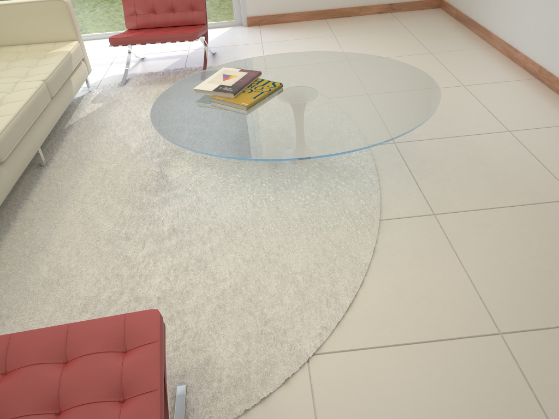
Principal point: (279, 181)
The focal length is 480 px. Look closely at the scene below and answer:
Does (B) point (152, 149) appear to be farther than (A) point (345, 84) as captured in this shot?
Yes

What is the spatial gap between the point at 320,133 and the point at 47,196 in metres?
1.57

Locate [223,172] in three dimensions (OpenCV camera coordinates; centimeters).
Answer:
(-32, -5, 275)

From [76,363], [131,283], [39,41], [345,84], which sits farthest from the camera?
[39,41]

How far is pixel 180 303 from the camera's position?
196 cm

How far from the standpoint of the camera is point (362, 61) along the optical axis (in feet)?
9.61

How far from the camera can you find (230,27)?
513cm

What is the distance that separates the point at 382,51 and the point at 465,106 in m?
1.20

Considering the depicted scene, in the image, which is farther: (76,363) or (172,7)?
(172,7)

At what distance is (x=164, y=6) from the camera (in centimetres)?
406

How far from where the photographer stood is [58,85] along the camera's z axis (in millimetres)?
3132

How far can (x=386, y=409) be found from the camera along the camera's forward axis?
153 centimetres

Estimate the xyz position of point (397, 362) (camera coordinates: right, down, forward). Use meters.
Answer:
(0.41, 0.63, 1.67)

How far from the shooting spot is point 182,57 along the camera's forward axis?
445cm

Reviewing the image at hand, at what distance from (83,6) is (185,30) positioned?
176 cm

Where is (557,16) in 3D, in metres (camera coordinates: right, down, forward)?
(1.84, -1.09, 3.20)

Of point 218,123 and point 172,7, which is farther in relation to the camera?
point 172,7

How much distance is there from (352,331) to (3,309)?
1.43 m

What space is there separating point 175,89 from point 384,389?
194 cm

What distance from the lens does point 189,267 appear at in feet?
6.96

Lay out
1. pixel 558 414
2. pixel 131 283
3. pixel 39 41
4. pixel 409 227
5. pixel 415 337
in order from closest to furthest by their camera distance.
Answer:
pixel 558 414 → pixel 415 337 → pixel 131 283 → pixel 409 227 → pixel 39 41

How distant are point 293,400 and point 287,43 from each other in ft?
11.7

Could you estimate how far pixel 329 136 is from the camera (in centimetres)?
220
